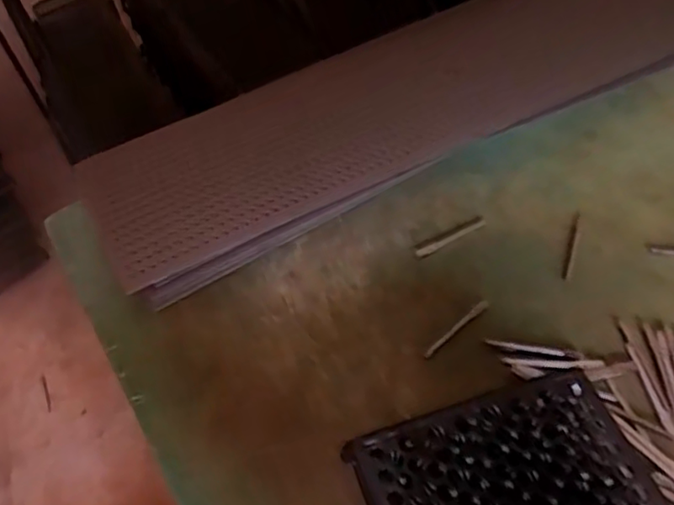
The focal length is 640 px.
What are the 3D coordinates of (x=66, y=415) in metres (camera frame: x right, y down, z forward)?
(-0.450, 0.272, 1.041)

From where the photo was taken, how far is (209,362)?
466 millimetres

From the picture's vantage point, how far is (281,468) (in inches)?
17.02

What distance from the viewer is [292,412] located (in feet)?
1.495

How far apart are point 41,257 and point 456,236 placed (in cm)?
80.6

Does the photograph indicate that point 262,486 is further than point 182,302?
No

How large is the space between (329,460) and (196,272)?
163 mm

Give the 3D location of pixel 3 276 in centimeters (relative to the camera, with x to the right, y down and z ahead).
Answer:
(-57.1, 4.5, 104.1)

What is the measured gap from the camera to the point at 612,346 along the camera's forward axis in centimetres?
49.4

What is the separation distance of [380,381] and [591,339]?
0.154 metres

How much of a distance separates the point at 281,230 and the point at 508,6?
0.342 meters

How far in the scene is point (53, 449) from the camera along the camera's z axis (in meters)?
0.988

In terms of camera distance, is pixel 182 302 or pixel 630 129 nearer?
pixel 182 302

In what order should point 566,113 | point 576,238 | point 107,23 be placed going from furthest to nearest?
point 107,23 → point 566,113 → point 576,238

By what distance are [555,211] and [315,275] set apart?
0.209m

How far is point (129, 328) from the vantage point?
18.51 inches

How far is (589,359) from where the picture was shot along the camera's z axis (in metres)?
0.485

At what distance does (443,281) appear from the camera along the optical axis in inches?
20.40

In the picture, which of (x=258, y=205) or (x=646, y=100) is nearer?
(x=258, y=205)

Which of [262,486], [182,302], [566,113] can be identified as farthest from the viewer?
[566,113]

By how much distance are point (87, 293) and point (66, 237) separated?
6.5 cm

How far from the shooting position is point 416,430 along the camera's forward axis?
1.261 ft

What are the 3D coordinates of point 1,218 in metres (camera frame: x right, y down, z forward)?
(-0.537, -0.053, 0.964)
